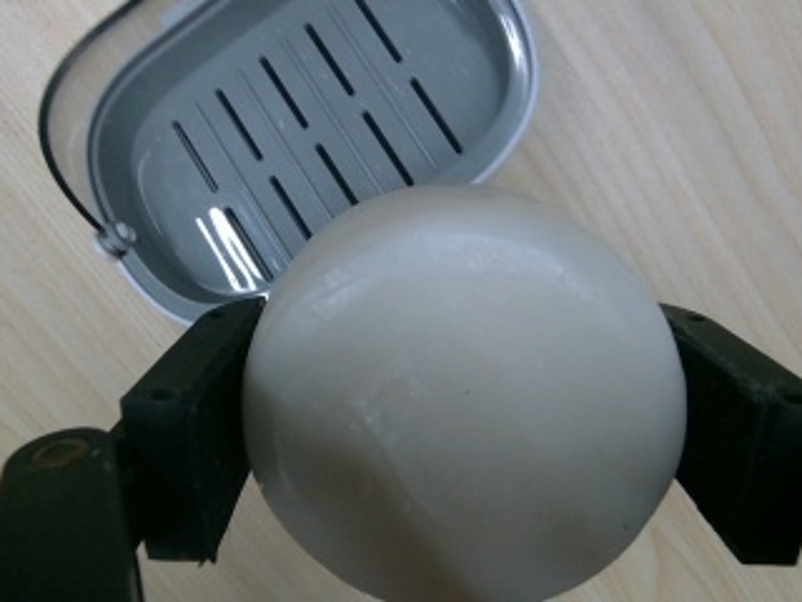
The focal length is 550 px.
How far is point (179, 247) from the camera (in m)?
0.17
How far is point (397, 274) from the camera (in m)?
0.07
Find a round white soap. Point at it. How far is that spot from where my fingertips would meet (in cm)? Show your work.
Where the fingertips would meet: at (445, 332), depth ≈ 11.2 cm
Round white soap: at (464, 377), depth ≈ 7.0 cm
Ahead = object depth − fingertip depth = 7.0 − 11.2 = -4.2 cm
Right of the fingertips ≈ -0.1 cm
Down from the fingertips ≈ 0.3 cm
Distance = √(ahead² + right² + down²) = √((-4.2)² + (-0.1)² + 0.3²) = 4.2 cm
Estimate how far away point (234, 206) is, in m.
0.17
